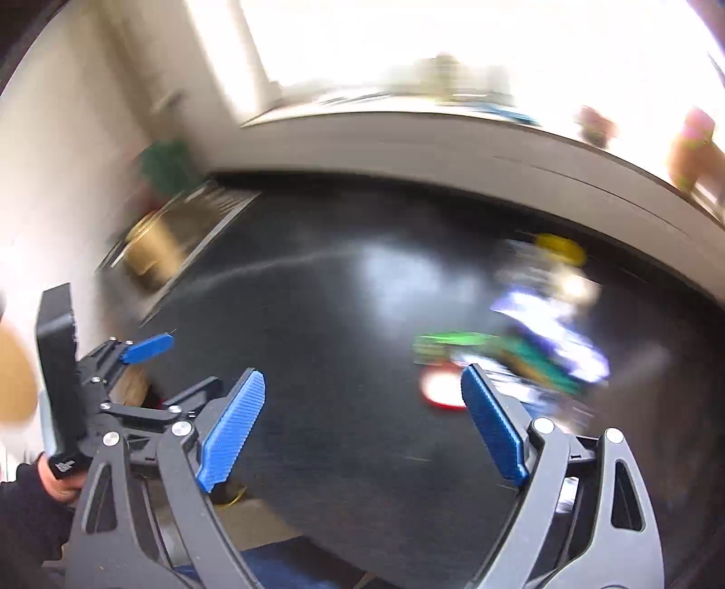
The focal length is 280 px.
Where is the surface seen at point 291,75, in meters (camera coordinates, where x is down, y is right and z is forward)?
(-0.463, -0.152, 0.431)

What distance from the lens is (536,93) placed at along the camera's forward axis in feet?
0.801

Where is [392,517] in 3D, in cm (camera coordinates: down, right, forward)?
(22.1, 2.8, 21.4)

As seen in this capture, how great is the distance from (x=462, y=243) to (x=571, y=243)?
18.1cm

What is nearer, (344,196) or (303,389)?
(303,389)

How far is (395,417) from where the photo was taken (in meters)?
0.278

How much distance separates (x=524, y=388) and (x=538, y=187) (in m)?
0.288

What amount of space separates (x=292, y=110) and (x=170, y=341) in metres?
0.505

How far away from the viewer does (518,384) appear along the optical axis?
235 mm

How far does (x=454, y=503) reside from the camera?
210 mm

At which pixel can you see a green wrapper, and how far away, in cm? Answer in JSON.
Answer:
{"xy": [453, 344], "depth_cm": 28.1}

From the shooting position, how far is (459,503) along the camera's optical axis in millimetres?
209

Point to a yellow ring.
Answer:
(560, 247)

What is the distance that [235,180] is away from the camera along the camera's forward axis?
2.291 ft

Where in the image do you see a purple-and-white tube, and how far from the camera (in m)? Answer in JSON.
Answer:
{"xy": [553, 335], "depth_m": 0.245}

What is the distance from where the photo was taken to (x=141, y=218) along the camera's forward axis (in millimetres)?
802

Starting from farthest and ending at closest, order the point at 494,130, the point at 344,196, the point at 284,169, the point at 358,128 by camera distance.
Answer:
the point at 284,169, the point at 344,196, the point at 358,128, the point at 494,130

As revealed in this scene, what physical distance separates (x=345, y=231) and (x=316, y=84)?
32.1 centimetres

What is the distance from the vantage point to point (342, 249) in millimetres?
439

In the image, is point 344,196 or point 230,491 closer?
point 230,491
